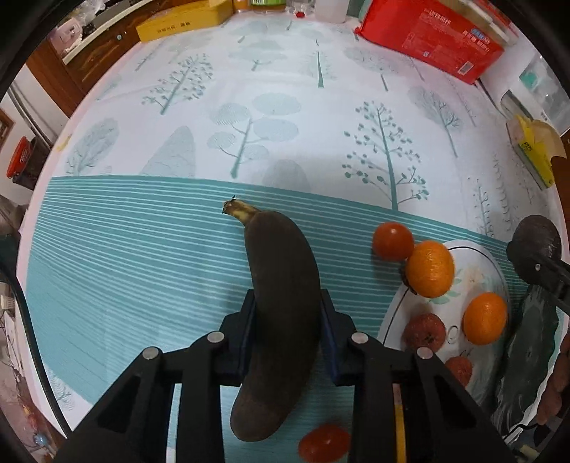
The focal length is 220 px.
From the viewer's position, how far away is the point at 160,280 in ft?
0.440

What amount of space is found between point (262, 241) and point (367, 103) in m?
0.185

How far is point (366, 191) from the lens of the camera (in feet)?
0.511

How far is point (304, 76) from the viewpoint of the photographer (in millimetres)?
187

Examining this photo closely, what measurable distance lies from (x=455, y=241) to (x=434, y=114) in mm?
165

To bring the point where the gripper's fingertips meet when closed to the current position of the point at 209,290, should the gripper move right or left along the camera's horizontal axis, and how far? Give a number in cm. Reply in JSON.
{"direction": "left", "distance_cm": 4.8}

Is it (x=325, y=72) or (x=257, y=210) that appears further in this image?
(x=325, y=72)

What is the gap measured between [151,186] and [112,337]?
0.127m

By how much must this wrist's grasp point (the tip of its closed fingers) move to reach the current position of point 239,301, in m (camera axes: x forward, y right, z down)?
(0.003, -0.028, 0.003)

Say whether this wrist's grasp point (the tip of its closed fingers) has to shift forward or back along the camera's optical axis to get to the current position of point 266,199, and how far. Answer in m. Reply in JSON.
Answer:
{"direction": "forward", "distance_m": 0.020}

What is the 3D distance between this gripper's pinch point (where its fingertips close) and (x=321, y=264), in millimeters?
34

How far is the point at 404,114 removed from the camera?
0.596 feet

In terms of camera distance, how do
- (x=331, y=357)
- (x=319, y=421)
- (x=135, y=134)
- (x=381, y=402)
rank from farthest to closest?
1. (x=135, y=134)
2. (x=319, y=421)
3. (x=331, y=357)
4. (x=381, y=402)

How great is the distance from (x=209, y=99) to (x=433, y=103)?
10.78 inches

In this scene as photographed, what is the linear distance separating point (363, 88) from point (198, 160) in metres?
0.192

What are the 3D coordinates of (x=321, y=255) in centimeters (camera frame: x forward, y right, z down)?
(14.3, 2.5, 1.0)

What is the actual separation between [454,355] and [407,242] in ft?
0.394

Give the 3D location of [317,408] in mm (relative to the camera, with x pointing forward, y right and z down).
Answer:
(118, 23, 116)

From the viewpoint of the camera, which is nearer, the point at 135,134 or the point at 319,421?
the point at 319,421

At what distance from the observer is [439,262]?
112 millimetres

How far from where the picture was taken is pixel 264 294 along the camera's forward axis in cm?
10.1

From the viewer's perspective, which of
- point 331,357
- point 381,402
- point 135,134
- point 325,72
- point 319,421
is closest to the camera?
point 381,402

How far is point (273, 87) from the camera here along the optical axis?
180mm

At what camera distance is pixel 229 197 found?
150 mm

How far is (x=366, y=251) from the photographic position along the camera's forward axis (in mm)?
145

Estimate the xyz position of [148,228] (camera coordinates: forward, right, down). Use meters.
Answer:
(0.142, -0.101, -0.010)

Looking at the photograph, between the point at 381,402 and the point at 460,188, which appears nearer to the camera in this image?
the point at 381,402
